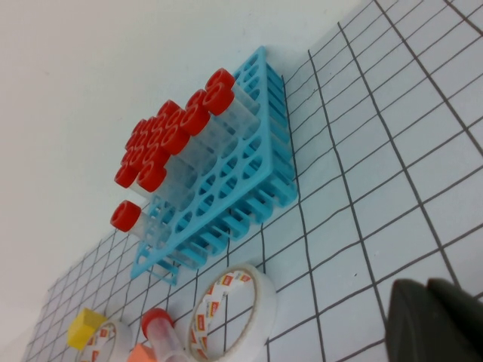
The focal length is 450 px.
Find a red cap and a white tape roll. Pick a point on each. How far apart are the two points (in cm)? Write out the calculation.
Red cap: at (219, 98), depth ≈ 40.3 cm
White tape roll: at (245, 348), depth ≈ 31.8 cm
Gap in the image plane ≈ 19.2 cm
Depth gap = 40.3 − 31.8 = 8.5 cm
Total distance = √(gap in the image plane² + depth gap²) = √(19.2² + 8.5²) = 21.0 cm
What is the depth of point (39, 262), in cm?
77.5
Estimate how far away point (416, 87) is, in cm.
36.4
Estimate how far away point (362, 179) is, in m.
0.349
